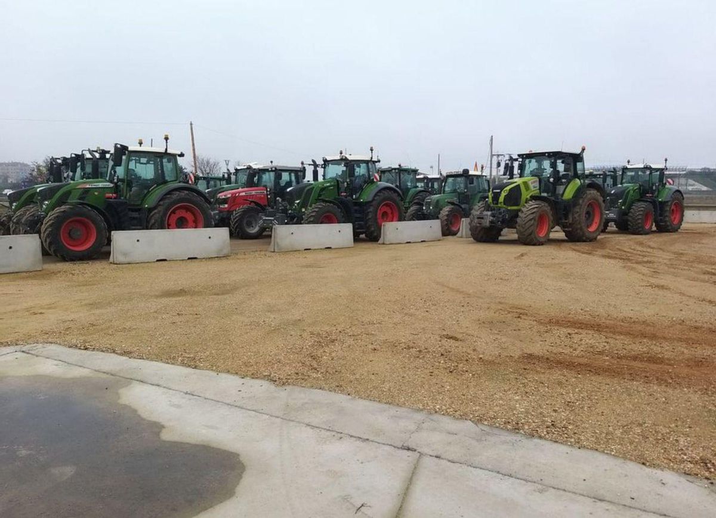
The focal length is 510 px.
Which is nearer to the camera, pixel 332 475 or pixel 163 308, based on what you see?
pixel 332 475

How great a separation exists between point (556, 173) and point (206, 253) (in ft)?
32.8

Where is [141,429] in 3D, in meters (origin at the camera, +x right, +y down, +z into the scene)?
(-1.48, 1.17, 3.47)

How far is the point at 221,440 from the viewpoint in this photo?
10.9ft

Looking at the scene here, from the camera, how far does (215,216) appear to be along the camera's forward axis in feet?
55.0

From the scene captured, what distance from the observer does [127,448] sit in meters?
3.23

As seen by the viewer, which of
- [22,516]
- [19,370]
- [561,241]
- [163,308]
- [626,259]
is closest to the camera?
[22,516]

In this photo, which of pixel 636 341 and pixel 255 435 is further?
pixel 636 341

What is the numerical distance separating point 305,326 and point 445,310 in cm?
189

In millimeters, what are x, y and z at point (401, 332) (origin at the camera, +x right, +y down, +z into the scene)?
(474, 808, 5578)

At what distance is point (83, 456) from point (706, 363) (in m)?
4.97

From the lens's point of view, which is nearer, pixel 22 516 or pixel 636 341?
pixel 22 516

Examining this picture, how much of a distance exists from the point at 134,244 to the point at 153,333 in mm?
6473

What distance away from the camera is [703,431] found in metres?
3.29

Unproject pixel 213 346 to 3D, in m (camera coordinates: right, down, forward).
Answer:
(-1.47, 0.89, 5.17)

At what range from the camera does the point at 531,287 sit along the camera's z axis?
809 centimetres

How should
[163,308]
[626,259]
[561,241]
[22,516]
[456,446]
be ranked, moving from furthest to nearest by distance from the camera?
[561,241] → [626,259] → [163,308] → [456,446] → [22,516]

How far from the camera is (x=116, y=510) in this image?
258cm

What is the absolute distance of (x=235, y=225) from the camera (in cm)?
1736

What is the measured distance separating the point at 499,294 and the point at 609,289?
6.14 ft

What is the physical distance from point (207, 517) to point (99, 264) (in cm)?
981

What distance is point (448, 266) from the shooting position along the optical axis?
10469 millimetres

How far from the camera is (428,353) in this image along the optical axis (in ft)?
15.9
